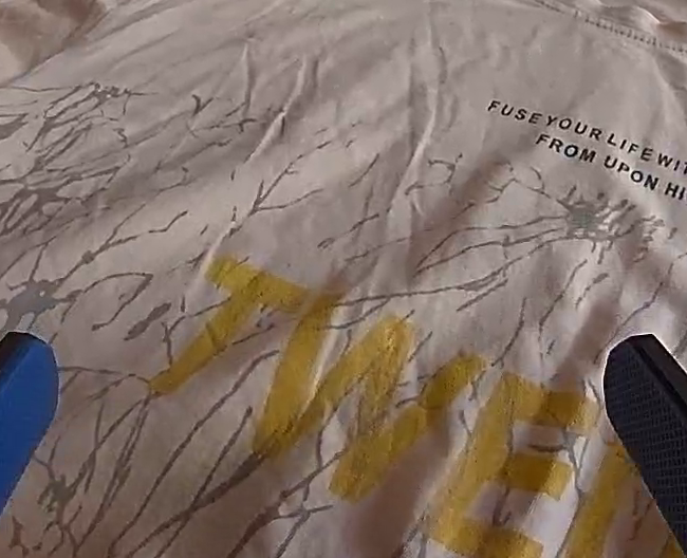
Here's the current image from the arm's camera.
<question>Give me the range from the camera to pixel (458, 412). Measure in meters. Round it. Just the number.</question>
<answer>0.16</answer>
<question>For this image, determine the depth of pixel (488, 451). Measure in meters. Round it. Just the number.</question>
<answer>0.16</answer>
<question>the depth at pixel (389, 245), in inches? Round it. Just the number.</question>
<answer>8</answer>
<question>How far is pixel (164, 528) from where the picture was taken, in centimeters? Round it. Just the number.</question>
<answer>15</answer>
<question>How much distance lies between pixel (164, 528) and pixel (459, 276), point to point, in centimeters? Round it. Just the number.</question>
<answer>11</answer>
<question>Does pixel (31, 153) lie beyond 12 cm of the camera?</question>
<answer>Yep.</answer>
